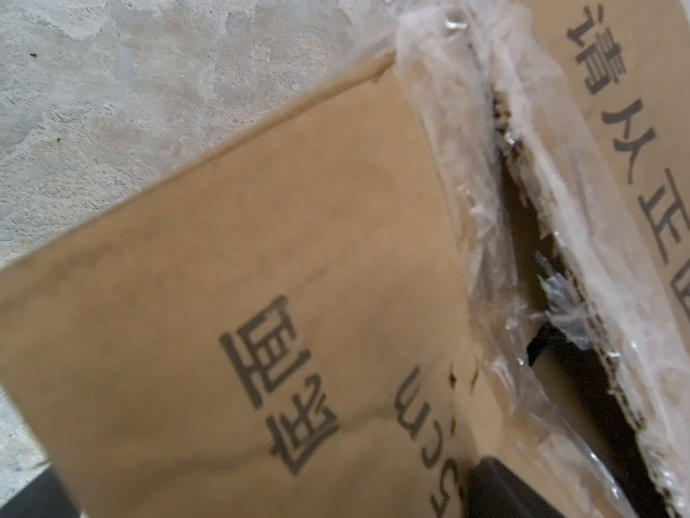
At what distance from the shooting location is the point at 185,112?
0.233m

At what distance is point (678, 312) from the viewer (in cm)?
13.3

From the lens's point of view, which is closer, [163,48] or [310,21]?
[163,48]

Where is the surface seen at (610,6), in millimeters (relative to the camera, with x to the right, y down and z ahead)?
(74, -68, 132)

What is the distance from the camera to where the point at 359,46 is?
31.6 centimetres

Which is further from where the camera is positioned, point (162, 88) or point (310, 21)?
point (310, 21)

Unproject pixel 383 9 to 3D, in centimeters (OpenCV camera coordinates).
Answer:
(2.7, -18.7, 33.2)

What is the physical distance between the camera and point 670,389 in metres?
0.123

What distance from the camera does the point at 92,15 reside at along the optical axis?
0.677ft

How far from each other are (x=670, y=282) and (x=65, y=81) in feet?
0.874

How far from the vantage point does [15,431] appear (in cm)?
17.3

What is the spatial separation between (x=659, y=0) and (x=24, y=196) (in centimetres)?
26.5

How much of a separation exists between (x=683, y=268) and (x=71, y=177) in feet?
0.822

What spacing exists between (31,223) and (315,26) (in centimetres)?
22.6

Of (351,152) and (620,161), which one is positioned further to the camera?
(620,161)

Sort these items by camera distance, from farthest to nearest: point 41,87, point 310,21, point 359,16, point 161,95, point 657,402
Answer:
point 359,16, point 310,21, point 161,95, point 41,87, point 657,402

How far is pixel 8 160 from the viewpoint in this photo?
0.178 m

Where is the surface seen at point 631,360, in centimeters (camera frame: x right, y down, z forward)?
(6.8, 2.3, 11.5)

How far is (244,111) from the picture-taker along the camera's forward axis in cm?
25.6

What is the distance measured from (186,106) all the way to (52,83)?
7.2 centimetres

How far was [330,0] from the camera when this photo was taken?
30.4 centimetres

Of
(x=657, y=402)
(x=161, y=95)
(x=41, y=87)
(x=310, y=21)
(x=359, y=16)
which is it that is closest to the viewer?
(x=657, y=402)

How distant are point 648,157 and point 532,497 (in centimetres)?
9.6
